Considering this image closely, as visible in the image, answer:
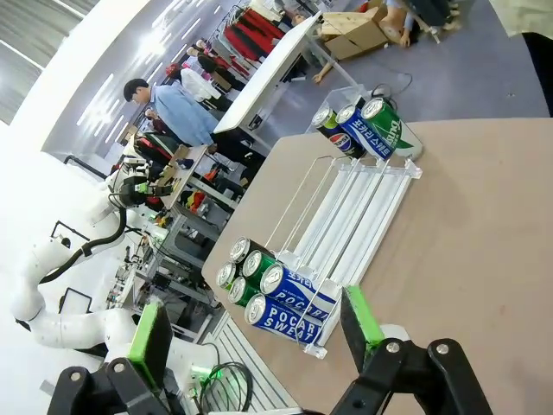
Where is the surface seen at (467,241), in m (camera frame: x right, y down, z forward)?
(0.277, 0.040, 0.394)

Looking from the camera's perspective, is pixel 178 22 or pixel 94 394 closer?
pixel 94 394

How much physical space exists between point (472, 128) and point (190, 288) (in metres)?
2.776

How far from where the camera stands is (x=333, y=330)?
1.673 ft

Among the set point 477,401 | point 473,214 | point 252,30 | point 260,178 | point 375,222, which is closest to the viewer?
point 477,401

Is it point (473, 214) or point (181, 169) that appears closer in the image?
point (473, 214)

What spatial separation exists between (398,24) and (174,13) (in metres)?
3.806

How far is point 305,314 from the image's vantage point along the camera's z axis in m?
0.486

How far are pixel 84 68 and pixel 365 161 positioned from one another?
178.31 inches

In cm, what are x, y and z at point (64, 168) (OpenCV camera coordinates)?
(-286.0, -62.2, 352.7)

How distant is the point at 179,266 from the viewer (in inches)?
117.12

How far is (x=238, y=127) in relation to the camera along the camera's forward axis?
219.5 centimetres

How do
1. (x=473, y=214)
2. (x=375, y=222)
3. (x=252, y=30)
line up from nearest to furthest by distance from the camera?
(x=473, y=214)
(x=375, y=222)
(x=252, y=30)

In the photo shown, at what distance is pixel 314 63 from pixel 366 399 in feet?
15.210

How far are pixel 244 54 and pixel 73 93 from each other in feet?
8.629

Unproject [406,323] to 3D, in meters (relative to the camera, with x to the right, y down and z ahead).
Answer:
(0.189, 0.159, 0.410)

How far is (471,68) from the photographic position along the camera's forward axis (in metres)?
1.712

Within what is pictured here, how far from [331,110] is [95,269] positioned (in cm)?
281.3

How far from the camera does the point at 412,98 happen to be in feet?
6.850

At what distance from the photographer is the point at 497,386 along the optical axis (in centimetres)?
25.9

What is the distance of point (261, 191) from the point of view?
105.7cm

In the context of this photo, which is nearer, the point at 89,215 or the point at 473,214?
the point at 473,214

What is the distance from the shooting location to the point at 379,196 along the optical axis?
0.582 m
